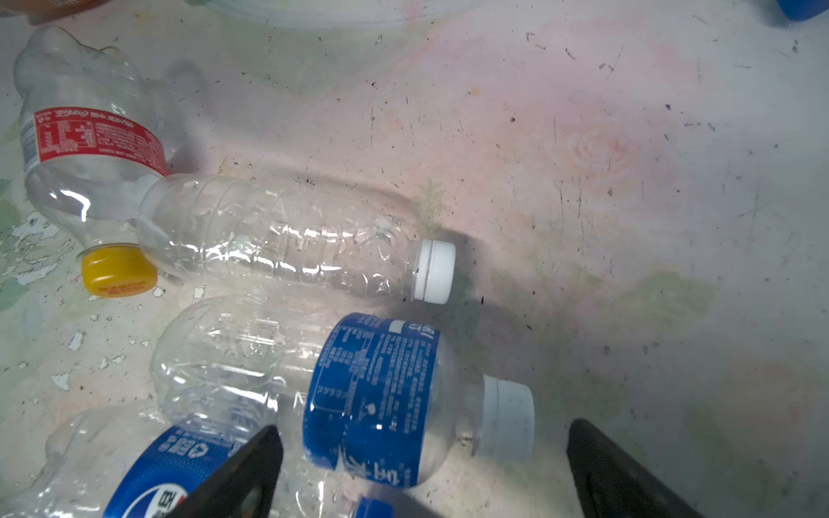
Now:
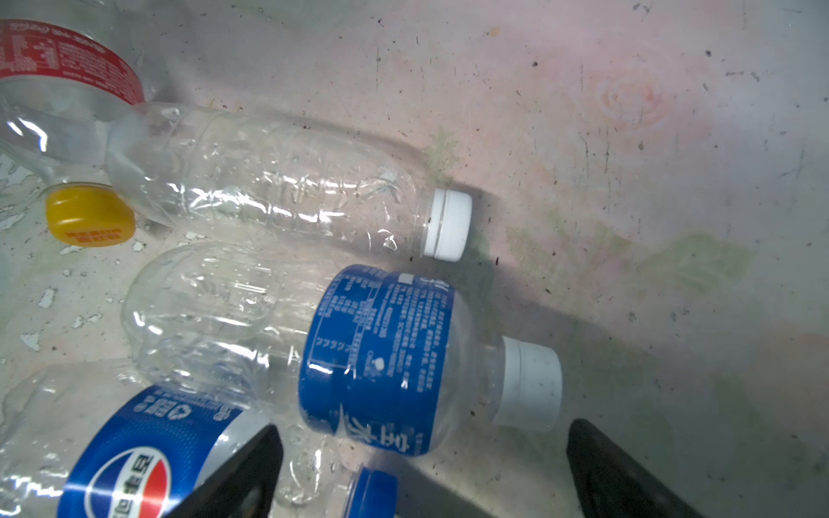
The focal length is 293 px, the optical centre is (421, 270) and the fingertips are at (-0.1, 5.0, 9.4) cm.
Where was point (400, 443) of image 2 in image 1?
[391, 478]
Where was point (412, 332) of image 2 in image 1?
[399, 379]
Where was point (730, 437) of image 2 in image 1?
[701, 463]
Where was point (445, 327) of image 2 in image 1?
[429, 374]
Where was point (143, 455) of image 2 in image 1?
[167, 491]
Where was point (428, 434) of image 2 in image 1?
[415, 470]
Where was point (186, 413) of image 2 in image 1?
[204, 451]
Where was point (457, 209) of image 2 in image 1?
[442, 258]
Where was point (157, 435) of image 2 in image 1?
[179, 473]
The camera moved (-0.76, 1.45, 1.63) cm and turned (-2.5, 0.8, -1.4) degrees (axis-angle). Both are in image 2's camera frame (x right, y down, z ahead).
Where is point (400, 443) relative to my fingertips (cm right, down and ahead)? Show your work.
Same point in image 1: (391, 478)
Lens distortion: small
Corrected for the turn = (391, 478) rotated by (2.5, -0.8, 1.4) degrees = (383, 459)
Disparity in x = 383 − 400 = -17 px
Pixels from centre = 383 − 421 = -38 px
Depth = (focal length × move right − pixels from centre × move ahead) ÷ disparity = (293 × (-0.76) − (-38) × 1.63) ÷ (-17) = (-222.68 − (-61.94)) ÷ (-17) = -160.74 ÷ (-17) = 9.5 cm
Right of the camera ≈ -0.7 cm
Down from the camera ≈ 5.2 cm
Offset = (right, down, depth) − fingertips = (-0.7, 5.2, 9.5) − (-0.1, 5.0, 9.4) = (-0.6, 0.2, 0.1) cm
Is that point where the fingertips would close? yes
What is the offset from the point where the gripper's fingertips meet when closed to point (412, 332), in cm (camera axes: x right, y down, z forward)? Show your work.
Same point in image 1: (399, 379)
Lens distortion: small, but non-square pixels can throw off triangulation
Depth by eye ≈ 9.4 cm
Right of the camera = (x − centre x) × depth ÷ focal length = (412 − 421) × 9.4 ÷ 293 = -0.3 cm
Down from the camera = (y − centre y) × depth ÷ focal length = (332 − 270) × 9.4 ÷ 293 = 2.0 cm
Offset = (right, down, depth) − fingertips = (-0.3, 2.0, 9.4) − (-0.1, 5.0, 9.4) = (-0.2, -3.0, 0.0) cm
Is that point where the fingertips would close? no
